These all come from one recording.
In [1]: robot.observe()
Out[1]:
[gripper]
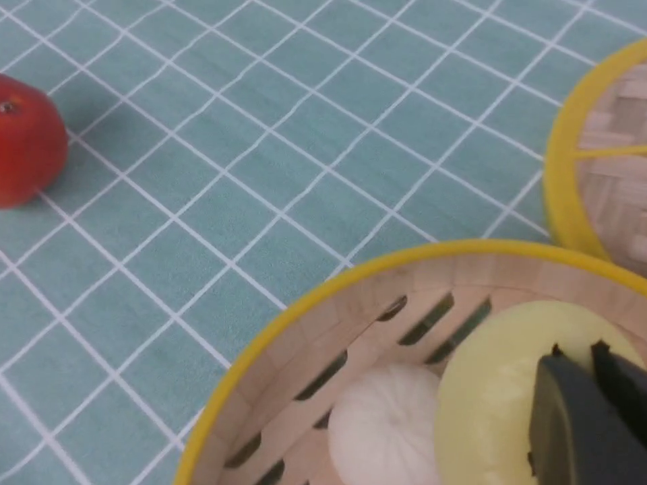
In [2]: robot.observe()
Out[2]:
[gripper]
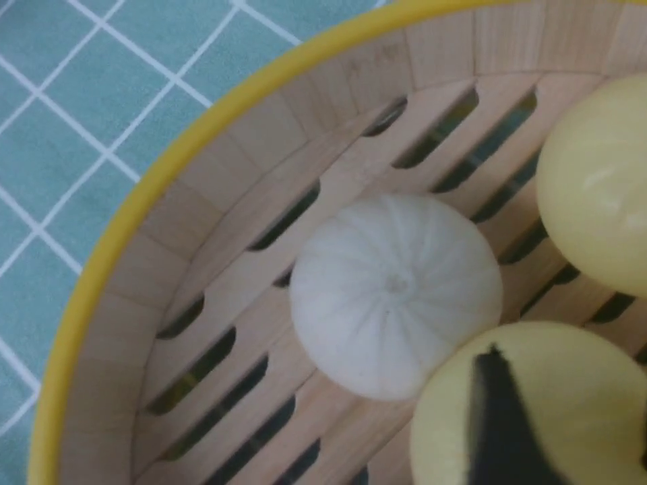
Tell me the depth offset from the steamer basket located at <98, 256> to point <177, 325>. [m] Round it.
~0.03 metres
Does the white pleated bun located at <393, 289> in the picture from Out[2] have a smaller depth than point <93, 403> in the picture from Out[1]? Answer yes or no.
yes
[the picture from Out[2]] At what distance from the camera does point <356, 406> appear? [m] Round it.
~0.17 metres
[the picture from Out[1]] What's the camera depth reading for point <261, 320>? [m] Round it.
~0.31 metres
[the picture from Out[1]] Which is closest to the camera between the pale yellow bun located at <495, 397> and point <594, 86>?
the pale yellow bun located at <495, 397>
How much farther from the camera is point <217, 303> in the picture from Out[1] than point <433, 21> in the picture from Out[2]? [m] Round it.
0.16 metres
